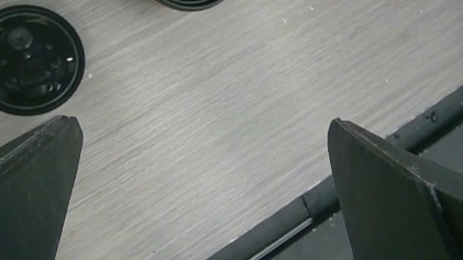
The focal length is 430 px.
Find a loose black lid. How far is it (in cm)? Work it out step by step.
Position in the image: (25, 58)
Edge pixels: (25, 6), (25, 115)
Span in pixels = 115 - 6 = 109 px
Real span ≈ 8.9 cm
Depth = focal length × real span / span in pixels = 430 × 8.9 / 109 = 35.1 cm
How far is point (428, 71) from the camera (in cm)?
50.9
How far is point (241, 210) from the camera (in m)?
0.444
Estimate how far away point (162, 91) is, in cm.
41.7
